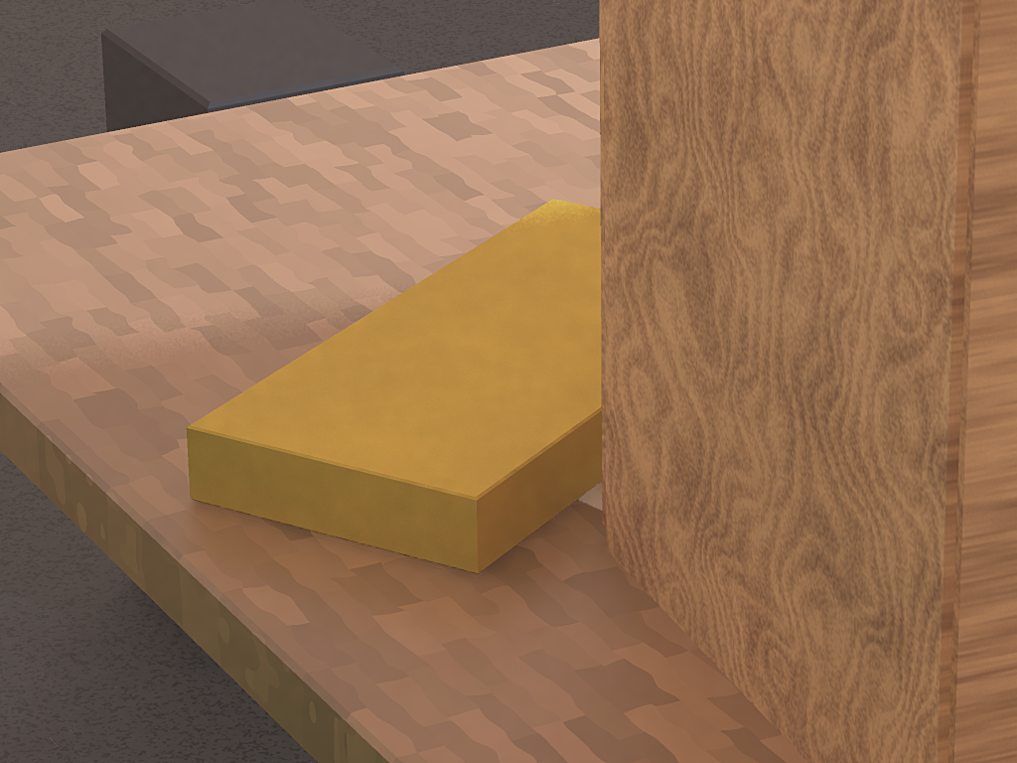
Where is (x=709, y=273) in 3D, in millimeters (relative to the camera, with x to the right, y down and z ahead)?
(62, -33, 1223)

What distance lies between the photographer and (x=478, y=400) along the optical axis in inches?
54.77

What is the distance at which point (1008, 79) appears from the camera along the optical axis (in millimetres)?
1042

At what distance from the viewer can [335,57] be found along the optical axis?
3156mm

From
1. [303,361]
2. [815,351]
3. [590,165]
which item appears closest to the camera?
[815,351]

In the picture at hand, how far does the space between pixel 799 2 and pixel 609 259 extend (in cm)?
19.3

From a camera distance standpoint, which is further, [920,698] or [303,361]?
[303,361]

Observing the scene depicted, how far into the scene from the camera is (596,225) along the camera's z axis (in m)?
1.543

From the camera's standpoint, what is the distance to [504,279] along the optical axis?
1.493m

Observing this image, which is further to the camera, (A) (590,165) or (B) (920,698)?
(A) (590,165)

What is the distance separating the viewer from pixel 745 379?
1209 mm

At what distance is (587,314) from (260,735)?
1741 millimetres

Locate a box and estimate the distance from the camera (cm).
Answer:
(433,407), 138.6 cm

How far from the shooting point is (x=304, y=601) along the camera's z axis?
51.80 inches

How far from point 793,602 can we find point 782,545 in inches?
0.69

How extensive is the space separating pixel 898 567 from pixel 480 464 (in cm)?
24.9

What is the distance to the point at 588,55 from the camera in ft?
5.955

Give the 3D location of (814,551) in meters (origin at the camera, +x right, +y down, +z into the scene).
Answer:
(0.091, 0.051, 1.181)
